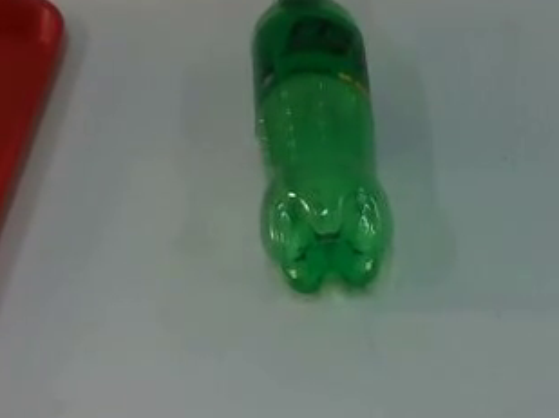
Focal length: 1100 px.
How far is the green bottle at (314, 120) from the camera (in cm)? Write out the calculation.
Actual size ≈ 5.7 cm
Edge pixels: (257, 126), (372, 114)
Size in the image = sqrt((372 - 257)^2 + (126 - 114)^2) = 116 px
Distance from the camera = focal length * actual size / size in the image = 1100 * 5.7 / 116 = 54.1 cm
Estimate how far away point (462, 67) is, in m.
0.636
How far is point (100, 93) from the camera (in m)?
0.632
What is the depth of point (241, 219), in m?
0.560
